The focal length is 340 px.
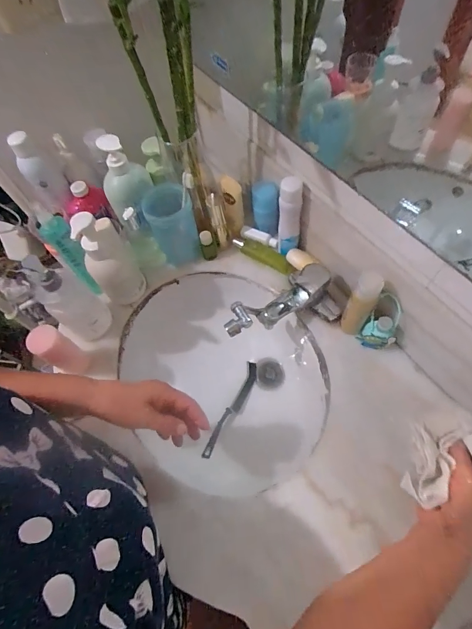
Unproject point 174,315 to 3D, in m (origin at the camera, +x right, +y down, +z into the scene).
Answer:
(-0.136, 0.001, 0.761)

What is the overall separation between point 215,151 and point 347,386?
658 mm

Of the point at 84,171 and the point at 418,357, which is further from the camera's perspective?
the point at 84,171

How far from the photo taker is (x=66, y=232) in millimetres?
588

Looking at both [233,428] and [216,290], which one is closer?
[233,428]

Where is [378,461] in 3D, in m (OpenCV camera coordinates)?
(0.202, 0.209, 0.486)

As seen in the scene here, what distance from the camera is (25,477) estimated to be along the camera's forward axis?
0.893 ft

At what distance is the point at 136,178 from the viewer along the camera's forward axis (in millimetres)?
640

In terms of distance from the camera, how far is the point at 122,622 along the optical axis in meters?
0.228

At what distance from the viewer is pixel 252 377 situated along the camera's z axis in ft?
2.476

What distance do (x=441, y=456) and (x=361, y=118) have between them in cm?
66.0

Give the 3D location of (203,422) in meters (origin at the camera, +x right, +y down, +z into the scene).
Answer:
(-0.044, 0.145, 0.461)

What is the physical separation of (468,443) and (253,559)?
317 mm

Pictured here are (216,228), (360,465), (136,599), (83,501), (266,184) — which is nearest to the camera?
(136,599)

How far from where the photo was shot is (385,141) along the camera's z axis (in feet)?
2.537

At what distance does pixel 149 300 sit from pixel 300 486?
0.459m

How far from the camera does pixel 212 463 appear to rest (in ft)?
2.051

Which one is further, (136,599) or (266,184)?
(266,184)

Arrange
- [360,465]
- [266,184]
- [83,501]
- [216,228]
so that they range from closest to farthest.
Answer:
[83,501]
[360,465]
[266,184]
[216,228]

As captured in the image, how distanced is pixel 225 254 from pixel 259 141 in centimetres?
21.7

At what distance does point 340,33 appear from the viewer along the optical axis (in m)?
0.784

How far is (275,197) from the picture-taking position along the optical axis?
25.23 inches

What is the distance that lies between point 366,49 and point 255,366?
795 millimetres
